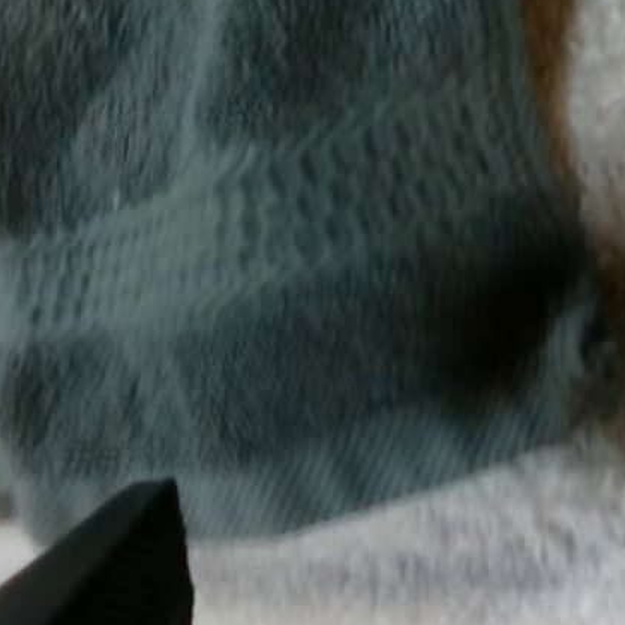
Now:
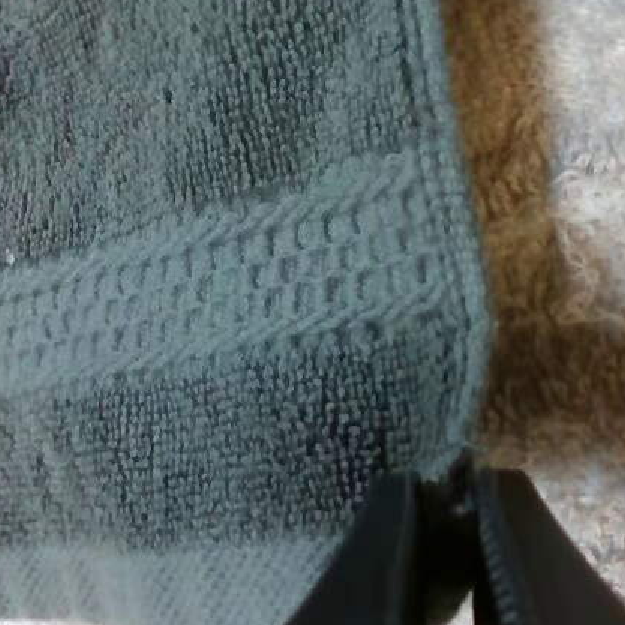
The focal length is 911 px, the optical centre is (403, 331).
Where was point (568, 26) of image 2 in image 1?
out of view
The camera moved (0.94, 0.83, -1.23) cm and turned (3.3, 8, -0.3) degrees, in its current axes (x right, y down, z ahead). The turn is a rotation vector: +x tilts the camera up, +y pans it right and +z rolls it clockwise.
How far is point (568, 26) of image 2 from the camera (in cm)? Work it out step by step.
Same point in image 1: out of view, so can't triangulate
Depth by eye ≈ 14.6 cm
